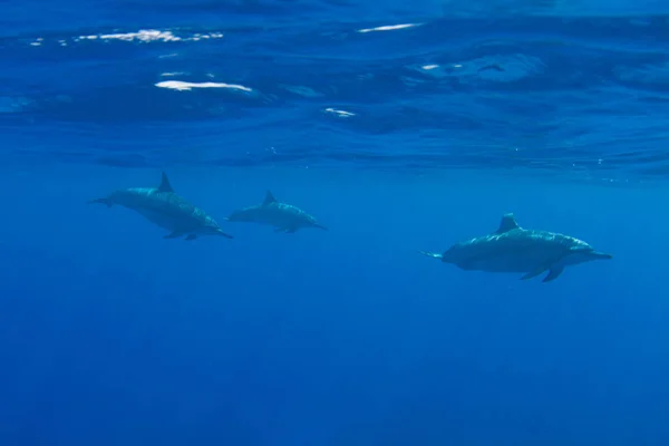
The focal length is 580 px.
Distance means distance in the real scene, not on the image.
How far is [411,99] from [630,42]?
7233 millimetres

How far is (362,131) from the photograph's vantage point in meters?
24.1

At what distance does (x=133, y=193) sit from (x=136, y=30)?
11.8 feet

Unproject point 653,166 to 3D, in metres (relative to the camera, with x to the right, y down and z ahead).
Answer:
(17.10, -3.01, 31.06)

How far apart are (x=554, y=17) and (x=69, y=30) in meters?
9.67

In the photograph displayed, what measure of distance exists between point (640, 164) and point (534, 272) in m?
24.5

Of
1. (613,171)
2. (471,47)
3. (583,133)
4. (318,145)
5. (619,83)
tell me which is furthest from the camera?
(613,171)

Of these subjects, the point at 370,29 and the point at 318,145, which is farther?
the point at 318,145

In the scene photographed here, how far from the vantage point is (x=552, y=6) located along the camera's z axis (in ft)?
33.5

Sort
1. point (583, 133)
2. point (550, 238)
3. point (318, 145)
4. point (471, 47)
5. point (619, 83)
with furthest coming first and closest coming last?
1. point (318, 145)
2. point (583, 133)
3. point (619, 83)
4. point (471, 47)
5. point (550, 238)

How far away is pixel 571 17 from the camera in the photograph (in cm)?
1075

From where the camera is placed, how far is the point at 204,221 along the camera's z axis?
502 inches

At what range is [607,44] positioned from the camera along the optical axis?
1213cm

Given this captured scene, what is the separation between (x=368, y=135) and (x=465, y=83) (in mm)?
9638

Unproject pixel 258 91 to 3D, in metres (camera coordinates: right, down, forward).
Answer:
(-2.34, -4.02, 17.81)

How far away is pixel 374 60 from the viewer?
14.1 m

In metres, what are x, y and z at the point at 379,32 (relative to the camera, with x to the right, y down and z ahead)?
(0.93, -3.93, 12.01)

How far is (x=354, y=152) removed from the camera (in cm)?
3109

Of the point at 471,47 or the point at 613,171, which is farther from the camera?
the point at 613,171

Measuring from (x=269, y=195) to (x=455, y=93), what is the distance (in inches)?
259

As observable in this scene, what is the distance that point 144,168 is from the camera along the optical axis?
1636 inches

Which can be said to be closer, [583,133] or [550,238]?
[550,238]

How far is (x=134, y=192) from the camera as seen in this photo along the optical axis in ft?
44.0
